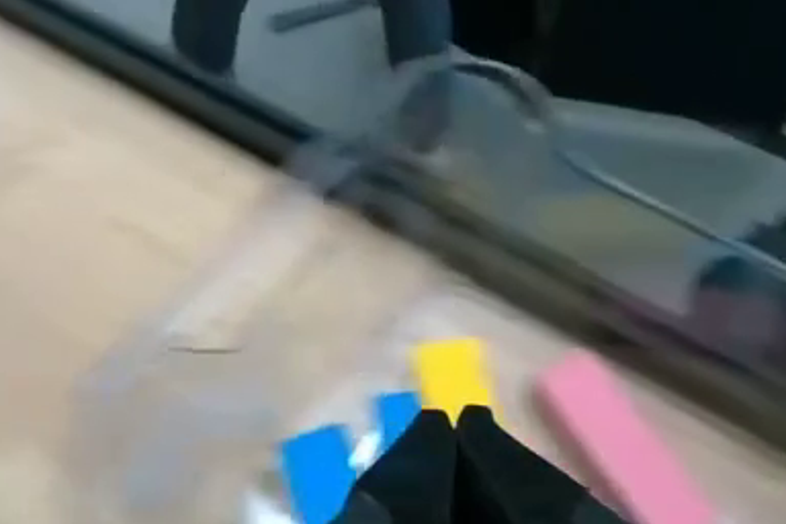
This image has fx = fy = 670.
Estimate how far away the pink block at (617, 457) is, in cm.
24.2
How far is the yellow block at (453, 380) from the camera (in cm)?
24.9
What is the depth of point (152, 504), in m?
0.240
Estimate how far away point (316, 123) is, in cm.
30.1
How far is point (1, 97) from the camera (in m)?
0.332
